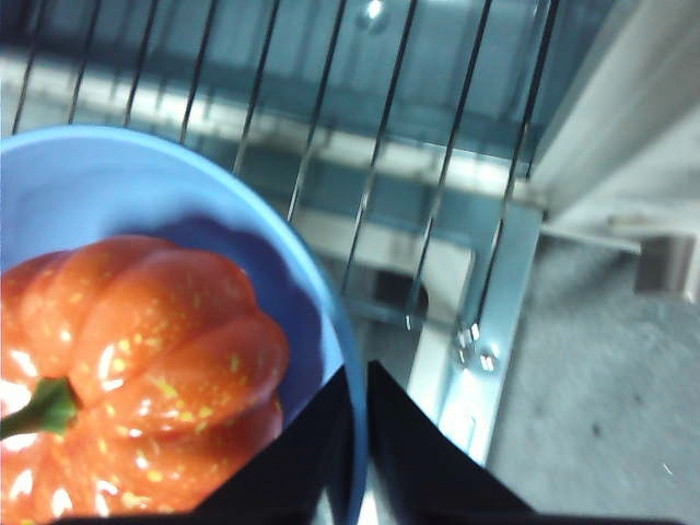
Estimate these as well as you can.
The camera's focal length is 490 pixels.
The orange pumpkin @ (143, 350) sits 10.2 centimeters from the camera.
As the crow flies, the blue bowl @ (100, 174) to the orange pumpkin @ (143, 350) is 5.4 centimeters.
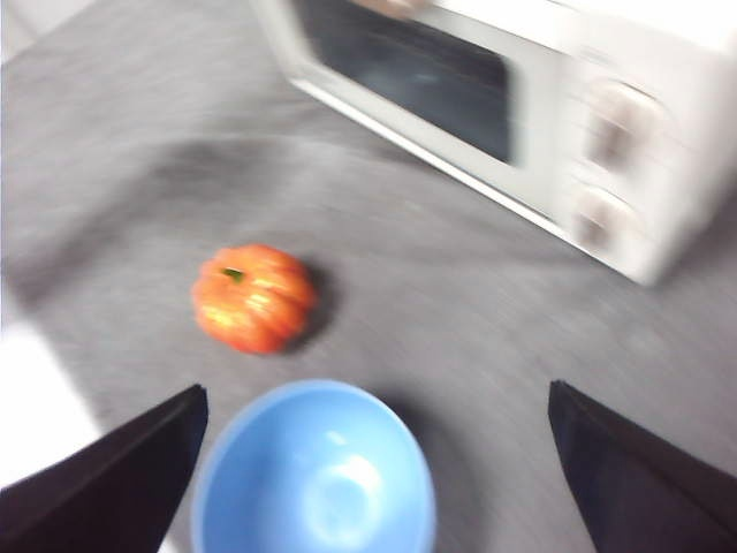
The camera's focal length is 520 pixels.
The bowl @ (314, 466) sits 35.0 centimeters from the camera.
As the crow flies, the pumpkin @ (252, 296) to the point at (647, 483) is 31.5 centimeters.
